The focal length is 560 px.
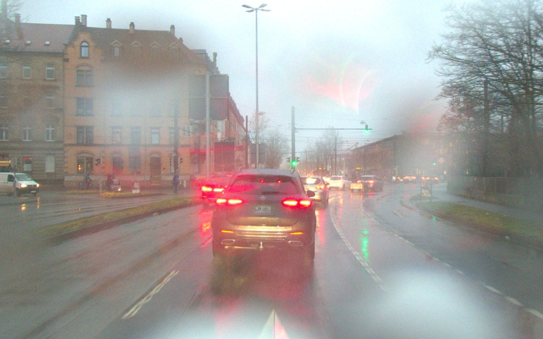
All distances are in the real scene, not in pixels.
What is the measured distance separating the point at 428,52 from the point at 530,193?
7910 millimetres

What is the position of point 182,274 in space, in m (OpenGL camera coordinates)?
(-1.42, -1.59, -8.98)

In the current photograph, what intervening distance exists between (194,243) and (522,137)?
24509 mm

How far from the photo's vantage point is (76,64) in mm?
70092

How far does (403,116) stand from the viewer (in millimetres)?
30683

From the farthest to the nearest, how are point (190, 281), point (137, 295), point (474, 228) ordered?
point (474, 228), point (190, 281), point (137, 295)

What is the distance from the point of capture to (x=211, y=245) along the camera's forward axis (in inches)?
361

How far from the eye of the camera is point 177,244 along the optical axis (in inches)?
360

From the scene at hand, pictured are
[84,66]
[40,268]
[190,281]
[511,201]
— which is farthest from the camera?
[84,66]

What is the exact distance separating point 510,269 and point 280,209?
13.6 ft

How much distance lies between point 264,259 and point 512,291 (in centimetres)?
374

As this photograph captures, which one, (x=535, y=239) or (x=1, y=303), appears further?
(x=535, y=239)

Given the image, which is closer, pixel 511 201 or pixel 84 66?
pixel 511 201

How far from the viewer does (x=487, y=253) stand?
1163cm

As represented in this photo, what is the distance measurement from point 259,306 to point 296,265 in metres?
0.87

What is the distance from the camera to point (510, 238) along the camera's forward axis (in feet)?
48.6

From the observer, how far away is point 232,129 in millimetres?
9244

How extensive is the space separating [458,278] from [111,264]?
5915 millimetres

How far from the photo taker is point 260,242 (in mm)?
9189

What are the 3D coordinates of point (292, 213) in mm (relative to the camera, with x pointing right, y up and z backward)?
(348, -683, -9261)

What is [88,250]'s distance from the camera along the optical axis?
1180 cm

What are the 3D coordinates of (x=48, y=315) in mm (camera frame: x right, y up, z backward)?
(-2497, -1556, -6353)

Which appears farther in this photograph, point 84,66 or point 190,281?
point 84,66
